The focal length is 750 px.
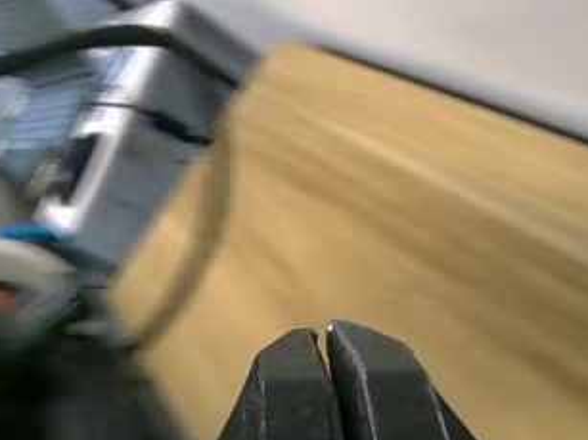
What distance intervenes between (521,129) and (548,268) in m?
0.09

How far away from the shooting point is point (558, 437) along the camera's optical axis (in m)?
0.32

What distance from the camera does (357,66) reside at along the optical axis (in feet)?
1.84

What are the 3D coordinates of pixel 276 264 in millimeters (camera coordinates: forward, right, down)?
(506, -12, 32)

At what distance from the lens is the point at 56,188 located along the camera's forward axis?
0.92m

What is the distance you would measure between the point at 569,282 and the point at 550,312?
0.02 m

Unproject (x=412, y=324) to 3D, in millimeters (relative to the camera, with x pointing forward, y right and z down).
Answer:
(402, 63, 57)

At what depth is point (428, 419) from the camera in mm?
72

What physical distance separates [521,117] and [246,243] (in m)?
0.21

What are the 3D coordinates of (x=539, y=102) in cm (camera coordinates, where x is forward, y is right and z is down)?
(42.7, 13.6, -6.4)

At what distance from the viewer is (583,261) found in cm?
35.3

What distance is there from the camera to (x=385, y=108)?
51.0cm

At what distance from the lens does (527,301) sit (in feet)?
1.19

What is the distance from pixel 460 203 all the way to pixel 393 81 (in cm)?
13.2

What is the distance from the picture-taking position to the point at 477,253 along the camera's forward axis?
0.40m

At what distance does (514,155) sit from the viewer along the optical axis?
16.21 inches
